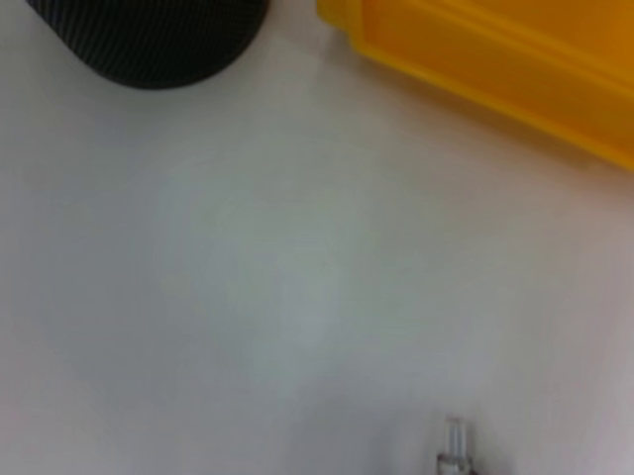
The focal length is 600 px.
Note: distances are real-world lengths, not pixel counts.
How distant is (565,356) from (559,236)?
0.131ft

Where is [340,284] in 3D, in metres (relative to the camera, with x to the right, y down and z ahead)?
(0.006, 0.015, 0.202)

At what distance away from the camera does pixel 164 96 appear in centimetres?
21.4

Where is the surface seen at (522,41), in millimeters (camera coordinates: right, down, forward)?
(51, -51, 155)

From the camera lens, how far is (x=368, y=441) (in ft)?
0.635

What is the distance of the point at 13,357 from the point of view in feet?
0.658

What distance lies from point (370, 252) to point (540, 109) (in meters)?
0.069

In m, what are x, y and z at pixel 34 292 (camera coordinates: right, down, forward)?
(-0.097, 0.018, 0.204)

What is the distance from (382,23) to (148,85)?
87 mm

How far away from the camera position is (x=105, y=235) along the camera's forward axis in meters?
0.207

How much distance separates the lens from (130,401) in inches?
7.77

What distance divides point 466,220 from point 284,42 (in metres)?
0.091

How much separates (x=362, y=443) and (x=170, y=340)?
7.1 cm

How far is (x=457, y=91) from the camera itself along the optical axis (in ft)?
0.615

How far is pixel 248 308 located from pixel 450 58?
10.1 centimetres

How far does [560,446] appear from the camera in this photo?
192 mm

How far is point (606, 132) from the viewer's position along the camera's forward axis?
0.574 ft

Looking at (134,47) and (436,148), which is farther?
(436,148)

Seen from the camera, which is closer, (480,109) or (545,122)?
(545,122)

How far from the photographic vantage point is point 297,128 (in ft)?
0.693
